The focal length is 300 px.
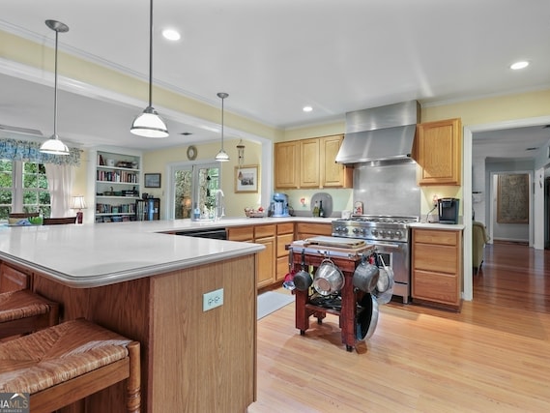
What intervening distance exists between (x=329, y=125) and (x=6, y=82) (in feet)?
13.3

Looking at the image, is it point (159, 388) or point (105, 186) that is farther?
point (105, 186)

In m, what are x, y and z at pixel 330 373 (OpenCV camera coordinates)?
(0.37, 1.11, 1.96)

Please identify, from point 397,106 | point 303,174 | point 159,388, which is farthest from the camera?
point 303,174

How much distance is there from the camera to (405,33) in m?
2.26

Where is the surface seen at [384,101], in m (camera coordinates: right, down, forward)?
(1.39, -1.34, 3.74)

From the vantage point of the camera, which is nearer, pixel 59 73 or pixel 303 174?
pixel 59 73

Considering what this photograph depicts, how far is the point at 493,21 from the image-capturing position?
2.11m

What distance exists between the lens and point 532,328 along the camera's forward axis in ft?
8.69

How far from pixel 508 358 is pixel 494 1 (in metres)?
2.45

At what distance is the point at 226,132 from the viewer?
4205 mm

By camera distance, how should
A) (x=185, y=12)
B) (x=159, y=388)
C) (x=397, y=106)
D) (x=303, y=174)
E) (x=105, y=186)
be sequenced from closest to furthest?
(x=159, y=388), (x=185, y=12), (x=397, y=106), (x=303, y=174), (x=105, y=186)

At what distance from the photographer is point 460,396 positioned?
173cm

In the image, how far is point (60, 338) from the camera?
3.47 feet

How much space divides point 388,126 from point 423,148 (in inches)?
21.1

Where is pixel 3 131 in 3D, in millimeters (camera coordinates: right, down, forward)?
(-4719, -1312, 5189)

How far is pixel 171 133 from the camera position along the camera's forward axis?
18.3 ft

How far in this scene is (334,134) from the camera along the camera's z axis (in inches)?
178

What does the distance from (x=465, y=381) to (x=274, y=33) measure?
109 inches

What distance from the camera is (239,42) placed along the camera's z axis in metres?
2.41

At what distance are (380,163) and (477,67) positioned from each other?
1.60 metres

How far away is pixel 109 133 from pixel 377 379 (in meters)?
5.96

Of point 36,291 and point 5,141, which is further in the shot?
point 5,141
